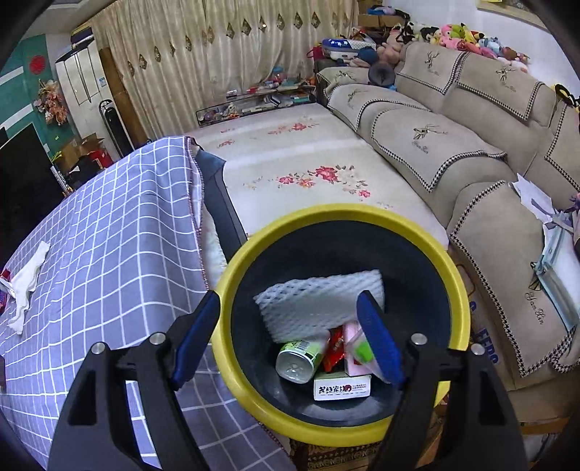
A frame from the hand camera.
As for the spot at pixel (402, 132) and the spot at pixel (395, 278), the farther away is the spot at pixel (402, 132).
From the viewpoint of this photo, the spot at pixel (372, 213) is 9.0 in away.
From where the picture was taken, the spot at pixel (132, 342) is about 4.7 in away.
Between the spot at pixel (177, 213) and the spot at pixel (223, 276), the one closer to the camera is the spot at pixel (223, 276).
